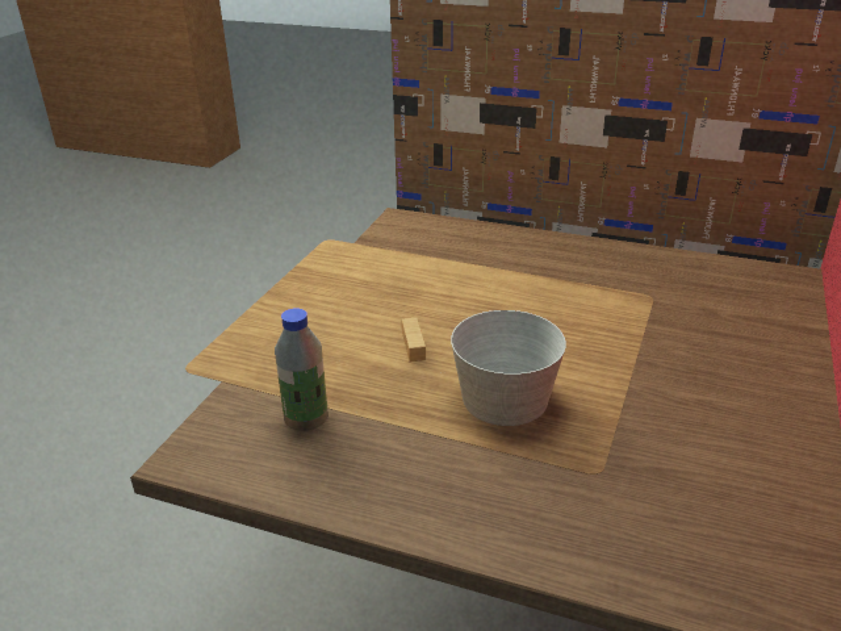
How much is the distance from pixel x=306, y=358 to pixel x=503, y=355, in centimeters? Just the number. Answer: 28.3
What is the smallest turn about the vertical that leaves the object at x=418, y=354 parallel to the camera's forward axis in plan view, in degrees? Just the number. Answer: 9
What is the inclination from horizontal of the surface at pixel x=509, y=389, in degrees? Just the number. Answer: 80
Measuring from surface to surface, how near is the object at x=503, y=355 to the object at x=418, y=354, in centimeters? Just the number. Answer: 7.5
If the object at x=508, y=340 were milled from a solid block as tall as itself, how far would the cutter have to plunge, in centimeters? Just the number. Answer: 8.9
